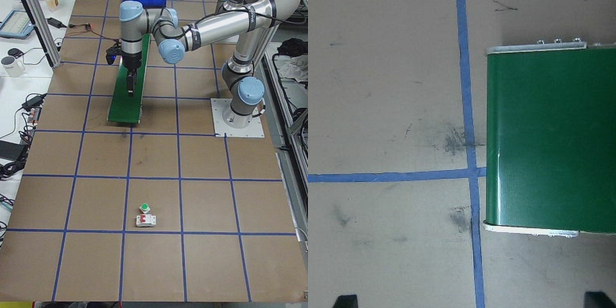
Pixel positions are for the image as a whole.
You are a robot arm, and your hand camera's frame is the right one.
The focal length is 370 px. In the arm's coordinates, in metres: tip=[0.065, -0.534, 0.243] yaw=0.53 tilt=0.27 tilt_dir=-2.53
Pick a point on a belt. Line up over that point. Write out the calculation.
Belt: at (590, 136)
Where the gripper would land: (505, 210)
Error right in the picture ≈ 0.068 m
Error up in the picture ≈ 0.065 m
Picture right, in the arm's axes = (cos(yaw), sin(yaw)) = (cos(0.53), sin(0.53)) = (0.863, 0.506)
Picture up, in the arm's axes = (-sin(yaw), cos(yaw)) = (-0.506, 0.863)
Move = error right · picture right + error up · picture up = 0.068 · (0.863, 0.506) + 0.065 · (-0.506, 0.863) = (0.026, 0.091) m
Target = tip + move = (0.065, -0.534) + (0.026, 0.091) = (0.091, -0.443) m
Length of the move = √(0.026² + 0.091²) = 0.095 m
Lined up before the move (within 0.02 m)? 0.095 ≥ 0.02, so no
